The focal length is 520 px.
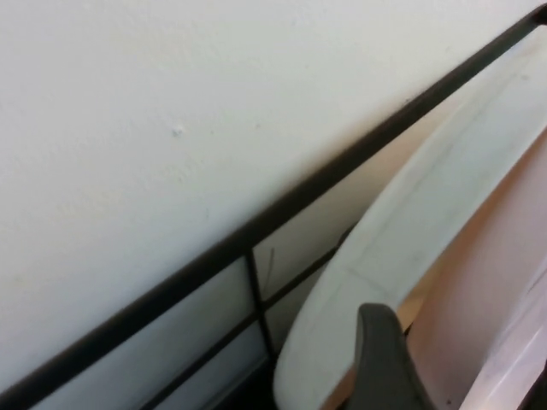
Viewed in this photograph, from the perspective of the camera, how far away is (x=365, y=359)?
89 millimetres

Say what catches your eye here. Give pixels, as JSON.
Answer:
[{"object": "pink plate", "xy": [487, 291]}, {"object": "cream-white plate", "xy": [402, 231]}]

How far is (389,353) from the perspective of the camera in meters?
0.09

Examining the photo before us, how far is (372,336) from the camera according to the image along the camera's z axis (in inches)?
3.79

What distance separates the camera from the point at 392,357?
0.292 feet

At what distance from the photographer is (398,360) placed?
8.8 centimetres
